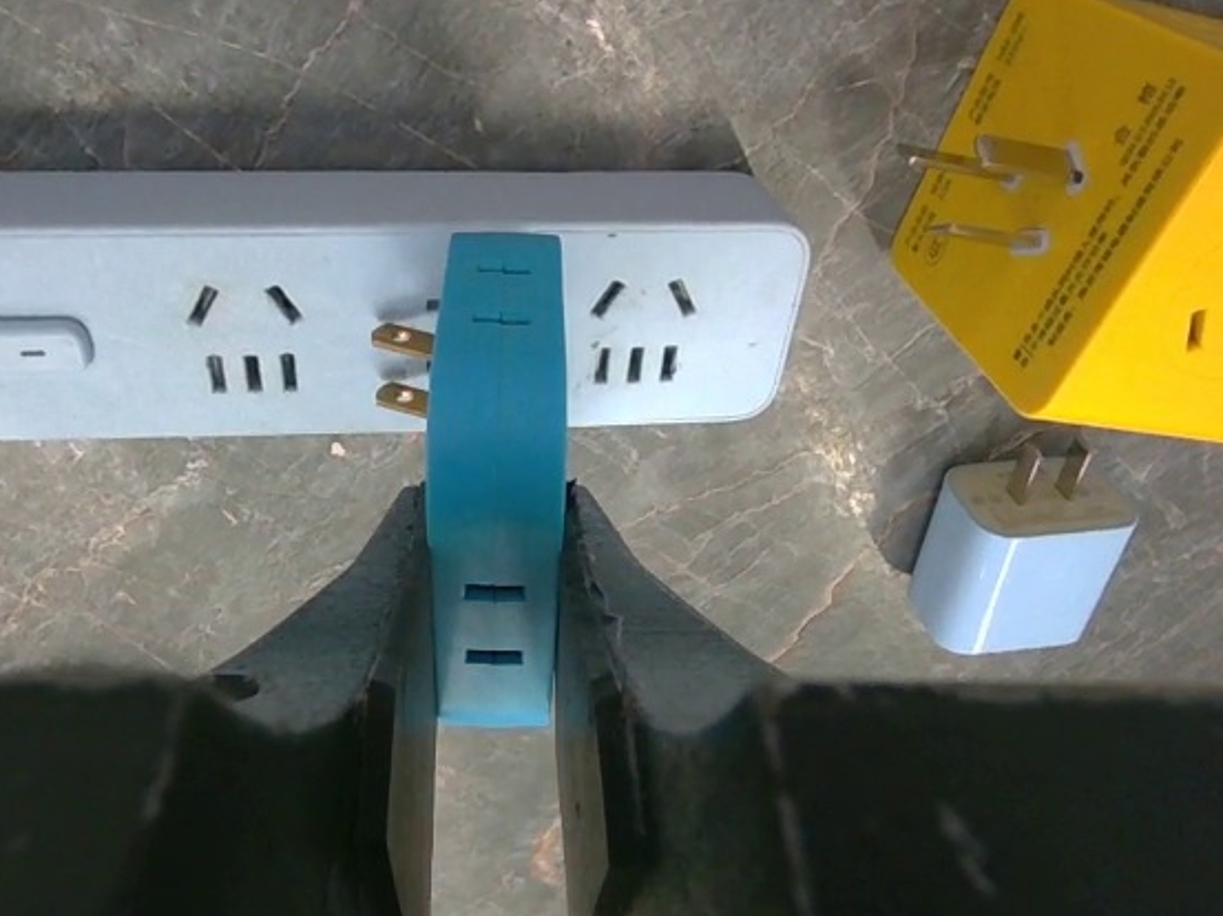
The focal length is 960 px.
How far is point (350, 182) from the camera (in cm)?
17.1
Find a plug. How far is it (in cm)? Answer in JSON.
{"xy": [1033, 525], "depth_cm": 22.4}
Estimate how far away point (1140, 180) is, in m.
0.141
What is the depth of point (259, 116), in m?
0.172
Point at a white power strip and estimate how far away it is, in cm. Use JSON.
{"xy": [23, 304], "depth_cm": 15.9}
